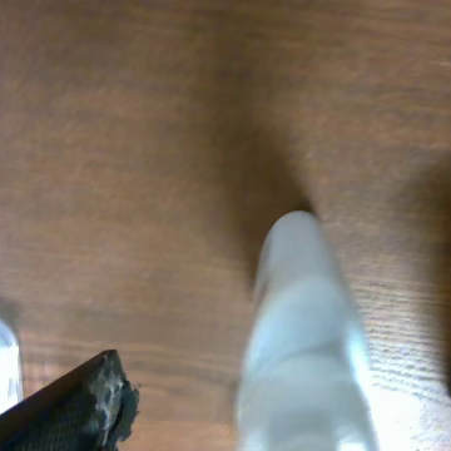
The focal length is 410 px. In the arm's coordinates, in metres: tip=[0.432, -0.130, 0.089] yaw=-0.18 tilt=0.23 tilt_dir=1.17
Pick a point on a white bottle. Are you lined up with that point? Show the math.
White bottle: at (302, 402)
Going straight down, the gripper lands at: (284, 373)
Offset right in the image ≈ 0.004 m
Offset up in the image ≈ -0.004 m
Image right, in the arm's axes = (cos(yaw), sin(yaw)) = (cos(-0.18), sin(-0.18)) = (0.984, -0.179)
Image up, in the arm's axes = (-sin(yaw), cos(yaw)) = (0.179, 0.984)
Move = offset right × image right + offset up × image up = 0.004 × (0.984, -0.179) + (-0.004) × (0.179, 0.984) = (0.003, -0.005) m
Goal = tip + move = (0.432, -0.130) + (0.003, -0.005) = (0.435, -0.135) m
Distance to move = √(0.003² + (-0.005)²) = 0.006 m
Lined up (within 0.02 m)? 0.006 < 0.02, so yes
